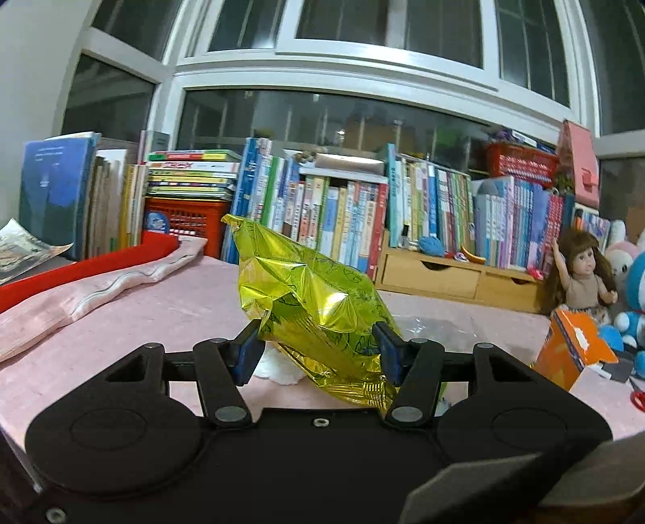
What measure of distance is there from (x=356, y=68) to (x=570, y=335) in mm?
825

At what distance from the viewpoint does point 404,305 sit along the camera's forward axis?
0.552 meters

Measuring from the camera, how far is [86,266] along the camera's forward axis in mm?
355

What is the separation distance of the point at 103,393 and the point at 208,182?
2.117 ft

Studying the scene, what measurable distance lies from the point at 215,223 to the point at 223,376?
0.615 m

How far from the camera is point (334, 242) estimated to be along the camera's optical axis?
70.8 cm

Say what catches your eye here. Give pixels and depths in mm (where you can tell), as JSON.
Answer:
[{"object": "pink table", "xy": [161, 322], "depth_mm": 335}, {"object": "crumpled yellow-green foil wrapper", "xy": [306, 290]}]

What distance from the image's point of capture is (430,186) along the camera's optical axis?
0.681 metres

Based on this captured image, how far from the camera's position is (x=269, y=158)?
2.121 feet

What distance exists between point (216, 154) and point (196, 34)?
60.3 centimetres

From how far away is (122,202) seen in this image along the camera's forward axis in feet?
1.830

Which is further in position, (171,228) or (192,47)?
(192,47)

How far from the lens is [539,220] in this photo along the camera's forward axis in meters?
0.627

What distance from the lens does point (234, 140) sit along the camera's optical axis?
0.948m

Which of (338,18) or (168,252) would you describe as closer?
(168,252)

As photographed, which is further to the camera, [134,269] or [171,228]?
[171,228]

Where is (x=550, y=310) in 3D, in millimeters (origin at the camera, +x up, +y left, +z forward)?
(-137, -558, 563)

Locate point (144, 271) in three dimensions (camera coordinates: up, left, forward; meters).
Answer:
(-0.029, 0.297, 0.450)
